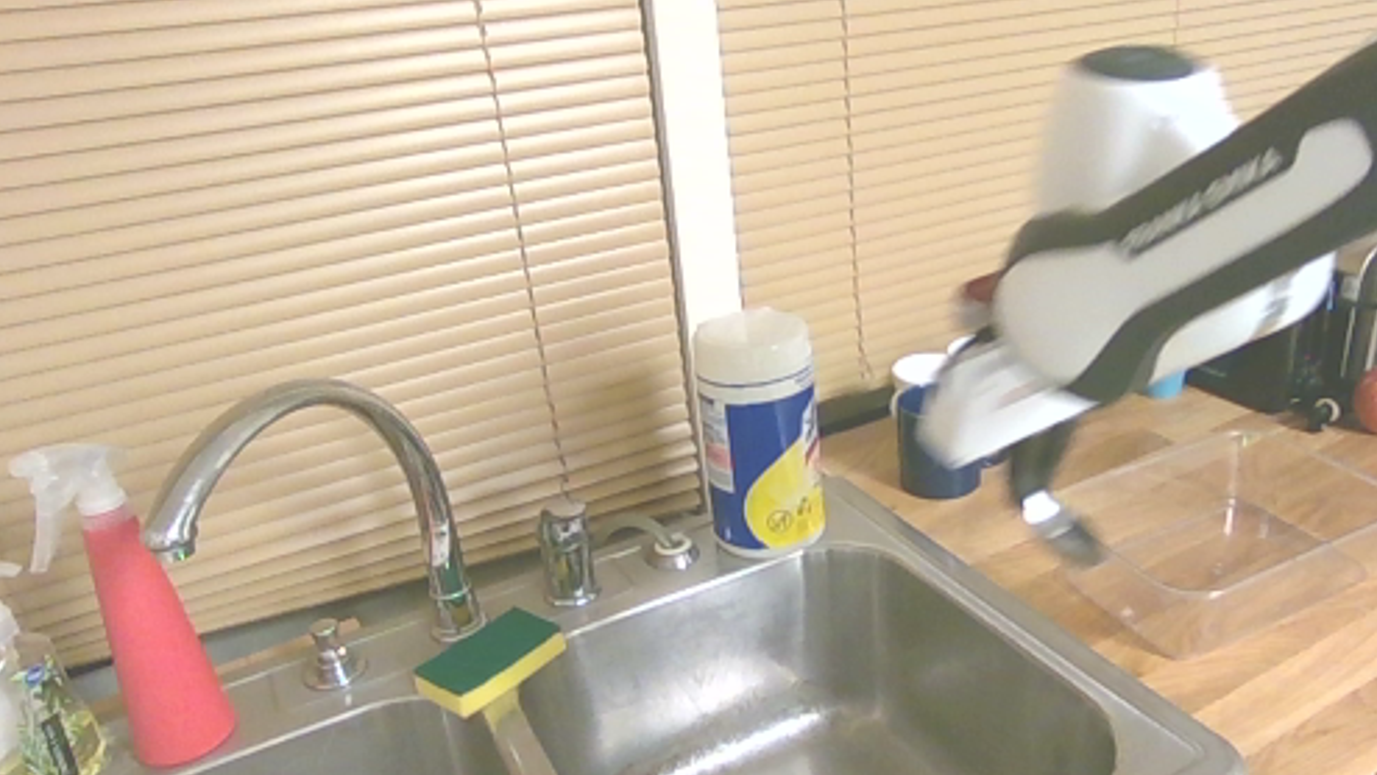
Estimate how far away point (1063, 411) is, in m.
0.755
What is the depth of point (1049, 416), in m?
0.750
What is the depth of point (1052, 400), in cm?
74.0
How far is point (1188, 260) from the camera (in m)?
0.488
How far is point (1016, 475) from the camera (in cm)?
82.4
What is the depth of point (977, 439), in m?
0.721
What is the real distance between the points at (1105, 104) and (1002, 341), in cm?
16.2
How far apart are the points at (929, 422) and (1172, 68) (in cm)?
26.2
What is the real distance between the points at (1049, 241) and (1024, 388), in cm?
18.4
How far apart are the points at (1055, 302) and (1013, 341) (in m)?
0.159
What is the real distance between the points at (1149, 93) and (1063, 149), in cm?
5.7
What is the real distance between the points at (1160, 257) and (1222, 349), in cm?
10.2
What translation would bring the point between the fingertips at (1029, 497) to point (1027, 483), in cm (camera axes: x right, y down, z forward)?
-0.8, -1.3, -2.6
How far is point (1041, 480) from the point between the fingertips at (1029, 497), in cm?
3.2
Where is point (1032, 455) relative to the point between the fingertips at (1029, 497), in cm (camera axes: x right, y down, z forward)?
-1.0, -3.4, -5.4
